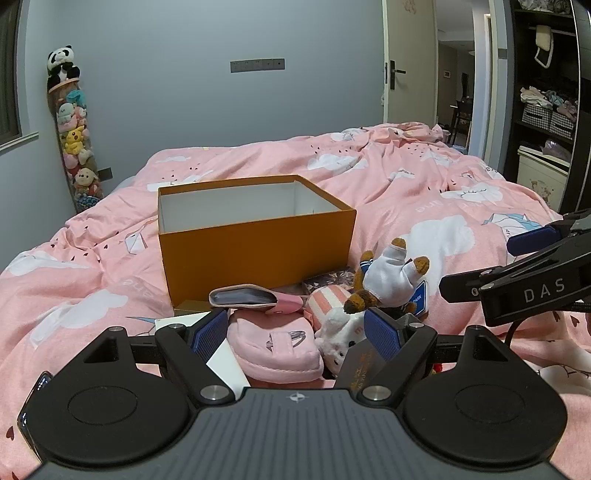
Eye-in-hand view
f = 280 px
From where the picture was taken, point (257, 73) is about 5.9 feet away.
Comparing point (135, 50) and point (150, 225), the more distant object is point (135, 50).
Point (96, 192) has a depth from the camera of 5.5 feet.
